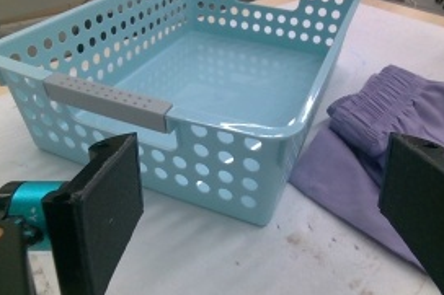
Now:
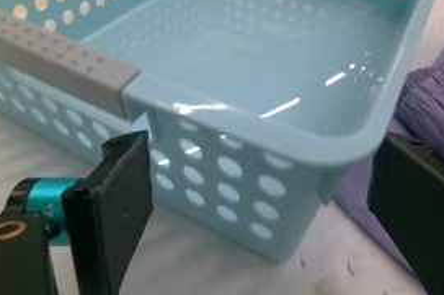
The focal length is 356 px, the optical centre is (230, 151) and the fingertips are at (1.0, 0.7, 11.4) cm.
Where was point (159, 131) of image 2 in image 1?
[181, 141]
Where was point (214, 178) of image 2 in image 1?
[216, 168]
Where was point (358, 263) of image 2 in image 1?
[314, 222]
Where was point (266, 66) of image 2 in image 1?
[238, 104]
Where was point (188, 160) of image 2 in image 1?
[199, 159]
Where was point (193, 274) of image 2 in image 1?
[206, 239]
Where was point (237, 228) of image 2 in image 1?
[232, 205]
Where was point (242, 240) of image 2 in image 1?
[236, 214]
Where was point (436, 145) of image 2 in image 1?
[356, 142]
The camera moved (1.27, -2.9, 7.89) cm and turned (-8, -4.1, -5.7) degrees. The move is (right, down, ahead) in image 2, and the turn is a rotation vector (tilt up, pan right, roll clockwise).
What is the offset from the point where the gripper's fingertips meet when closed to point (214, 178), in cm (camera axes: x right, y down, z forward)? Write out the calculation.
In image 1: (216, 168)
Lens distortion: small
Corrected for the turn = (216, 168) rotated by (8, 4.1, 5.7) degrees = (242, 118)
Disparity in y = 118 - 178 = -60 px
Pixels from centre = 118 - 151 = -33 px
Depth = (focal length * move down - pixels from centre * move ahead) / disparity = (356 * (-2.9) - (-33) * 7.89) / (-60) = (-1032.4 - (-260.37)) / (-60) = -772.03 / (-60) = 12.9 cm
Right of the camera = (x - centre x) * depth / focal length = (214 - 230) * 12.9 / 356 = -0.6 cm
Down from the camera = (y - centre y) * depth / focal length = (178 - 151) * 12.9 / 356 = 1.0 cm
From the fingertips = (right, down, depth) - fingertips = (-0.6, 1.0, 12.9) - (1.0, 0.7, 11.4) = (-1.6, 0.3, 1.5) cm
Would the fingertips close on that exact spot? maybe
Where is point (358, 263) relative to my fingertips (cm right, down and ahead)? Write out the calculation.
In image 1: (314, 222)
Lens distortion: small
Corrected for the turn = (314, 222) rotated by (8, 4.1, 5.7) degrees = (334, 181)
Disparity in y = 181 - 263 = -82 px
Pixels from centre = 181 - 151 = 30 px
Depth = (focal length * move down - pixels from centre * move ahead) / disparity = (356 * (-2.9) - 30 * 7.89) / (-82) = (-1032.4 - 236.7) / (-82) = -1269.1 / (-82) = 15.5 cm
Right of the camera = (x - centre x) * depth / focal length = (358 - 230) * 15.5 / 356 = 5.6 cm
Down from the camera = (y - centre y) * depth / focal length = (263 - 151) * 15.5 / 356 = 4.9 cm
From the fingertips = (right, down, depth) - fingertips = (5.6, 4.9, 15.5) - (1.0, 0.7, 11.4) = (4.6, 4.2, 4.1) cm
Would the fingertips close on that exact spot? no
